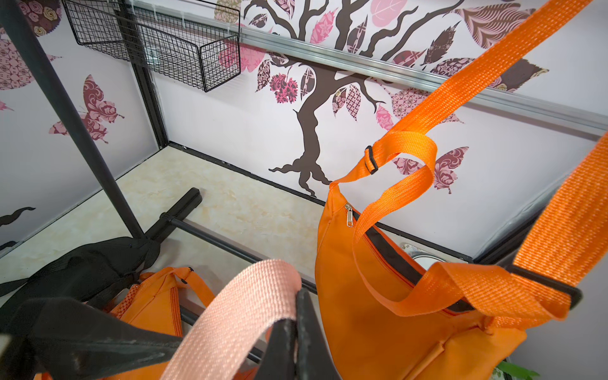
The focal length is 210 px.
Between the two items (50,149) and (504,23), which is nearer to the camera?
(504,23)

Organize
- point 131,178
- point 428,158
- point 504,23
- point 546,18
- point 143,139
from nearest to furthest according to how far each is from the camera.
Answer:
point 546,18
point 428,158
point 504,23
point 131,178
point 143,139

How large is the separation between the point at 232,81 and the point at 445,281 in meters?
0.658

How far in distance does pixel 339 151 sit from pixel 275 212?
26.6 cm

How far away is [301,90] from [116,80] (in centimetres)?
55.8

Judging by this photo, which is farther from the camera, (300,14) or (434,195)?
(434,195)

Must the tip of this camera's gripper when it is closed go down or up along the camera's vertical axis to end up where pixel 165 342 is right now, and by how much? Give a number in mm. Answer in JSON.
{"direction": "down", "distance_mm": 52}

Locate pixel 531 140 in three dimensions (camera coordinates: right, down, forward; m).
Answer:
(0.537, -0.090, 0.485)

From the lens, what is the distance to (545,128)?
1.521ft

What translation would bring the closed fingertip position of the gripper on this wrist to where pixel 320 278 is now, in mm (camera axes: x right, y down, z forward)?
(38, 94, 252)

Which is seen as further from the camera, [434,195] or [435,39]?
[434,195]

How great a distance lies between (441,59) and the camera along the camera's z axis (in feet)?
1.480

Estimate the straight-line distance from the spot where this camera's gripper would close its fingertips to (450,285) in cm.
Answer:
15.3

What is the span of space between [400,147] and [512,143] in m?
0.493

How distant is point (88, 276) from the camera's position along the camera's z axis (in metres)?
0.431

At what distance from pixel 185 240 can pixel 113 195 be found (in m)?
0.210

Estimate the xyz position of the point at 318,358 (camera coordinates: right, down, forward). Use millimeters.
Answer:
(6, 47, 61)

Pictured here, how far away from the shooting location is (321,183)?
742 mm

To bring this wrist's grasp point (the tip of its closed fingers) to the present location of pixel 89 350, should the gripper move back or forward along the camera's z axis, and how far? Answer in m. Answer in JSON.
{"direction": "forward", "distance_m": 0.036}

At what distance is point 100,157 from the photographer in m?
0.366

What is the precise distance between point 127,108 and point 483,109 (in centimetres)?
100.0

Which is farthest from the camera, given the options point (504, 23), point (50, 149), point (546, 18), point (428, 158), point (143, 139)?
point (143, 139)

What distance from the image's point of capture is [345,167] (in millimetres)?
682

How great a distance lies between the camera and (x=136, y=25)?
22.55 inches

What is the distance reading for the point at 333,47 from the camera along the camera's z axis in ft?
1.636

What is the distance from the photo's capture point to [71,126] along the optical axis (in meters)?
0.317

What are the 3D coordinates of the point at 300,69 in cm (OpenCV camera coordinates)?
(1.1, -27.4, 55.5)
